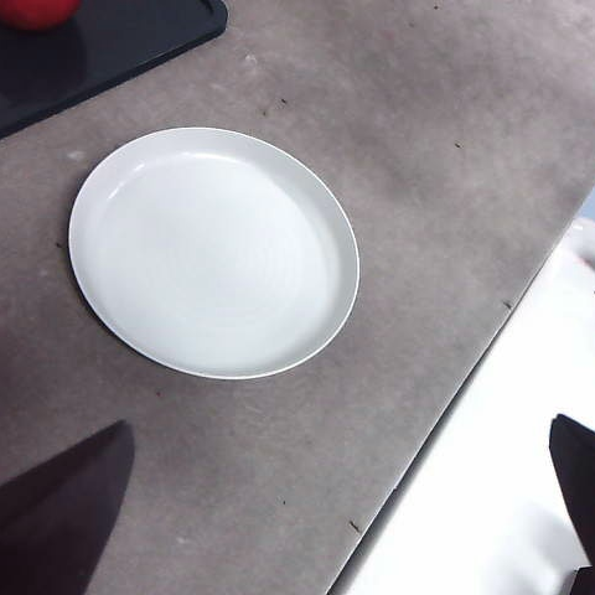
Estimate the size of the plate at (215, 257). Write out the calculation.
True size ≈ 18.7 cm
Edge pixels: (82, 187), (347, 319)
Size in the image = sqrt((347 - 82)^2 + (319 - 187)^2) = 296 px
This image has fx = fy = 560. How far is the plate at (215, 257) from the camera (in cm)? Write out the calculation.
Distance = focal length * true size / size in the image = 560 * 18.7 / 296 = 35.4 cm
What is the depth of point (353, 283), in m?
0.398
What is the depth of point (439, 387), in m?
0.407
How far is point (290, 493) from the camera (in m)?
0.336
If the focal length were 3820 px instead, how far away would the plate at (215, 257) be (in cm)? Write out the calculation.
Distance = focal length * true size / size in the image = 3820 * 18.7 / 296 = 241.3 cm
